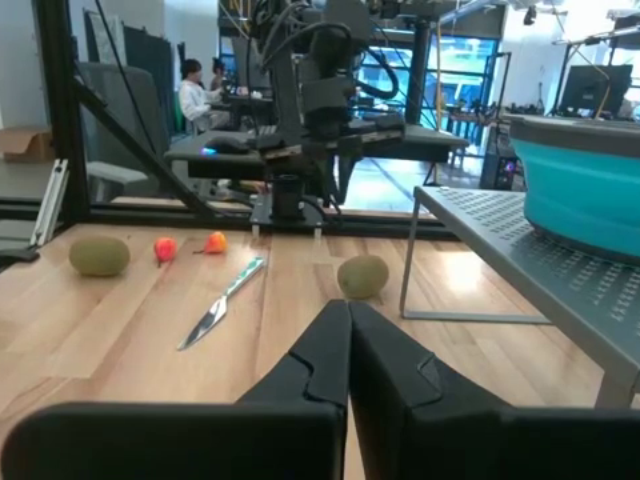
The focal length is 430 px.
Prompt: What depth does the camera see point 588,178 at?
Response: 25.1 centimeters

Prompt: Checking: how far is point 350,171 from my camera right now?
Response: 53.1 centimeters

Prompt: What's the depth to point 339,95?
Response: 47.9 centimeters

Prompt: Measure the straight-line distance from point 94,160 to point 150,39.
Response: 401.1 centimeters

